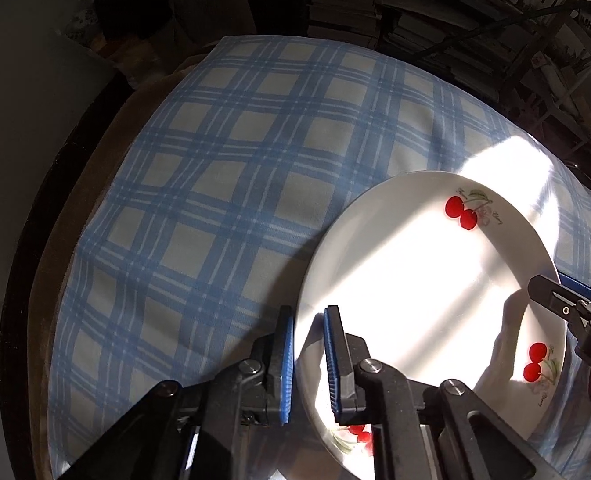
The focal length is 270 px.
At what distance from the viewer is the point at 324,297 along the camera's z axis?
12.3 centimetres

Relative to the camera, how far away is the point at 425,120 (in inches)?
6.94

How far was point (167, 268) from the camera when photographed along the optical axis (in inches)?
5.90

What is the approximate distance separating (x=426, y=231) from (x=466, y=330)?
0.067 metres

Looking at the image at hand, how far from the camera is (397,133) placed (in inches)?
6.74

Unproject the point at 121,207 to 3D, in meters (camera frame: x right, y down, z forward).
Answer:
(-0.129, -0.025, 0.171)

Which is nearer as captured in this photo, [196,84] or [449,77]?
[196,84]

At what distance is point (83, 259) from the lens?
0.521 feet

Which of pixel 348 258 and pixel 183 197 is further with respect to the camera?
pixel 183 197

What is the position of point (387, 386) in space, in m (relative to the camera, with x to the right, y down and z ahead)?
(0.026, 0.042, 0.066)

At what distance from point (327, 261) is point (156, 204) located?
0.122 meters

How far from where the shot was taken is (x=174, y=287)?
146mm

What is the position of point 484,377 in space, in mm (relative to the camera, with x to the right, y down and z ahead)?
(119, 88, 124)

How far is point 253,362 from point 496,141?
0.794ft

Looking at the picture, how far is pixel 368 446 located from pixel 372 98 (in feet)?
0.737

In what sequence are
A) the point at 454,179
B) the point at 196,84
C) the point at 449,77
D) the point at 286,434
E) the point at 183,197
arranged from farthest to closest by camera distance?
the point at 449,77 > the point at 196,84 > the point at 183,197 > the point at 454,179 > the point at 286,434

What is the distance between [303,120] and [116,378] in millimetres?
220

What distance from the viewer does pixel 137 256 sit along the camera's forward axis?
0.506ft

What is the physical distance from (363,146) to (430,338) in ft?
0.415

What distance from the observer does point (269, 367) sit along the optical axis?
0.080 metres

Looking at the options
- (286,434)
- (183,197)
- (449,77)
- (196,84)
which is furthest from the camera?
(449,77)

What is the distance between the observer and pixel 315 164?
0.533ft
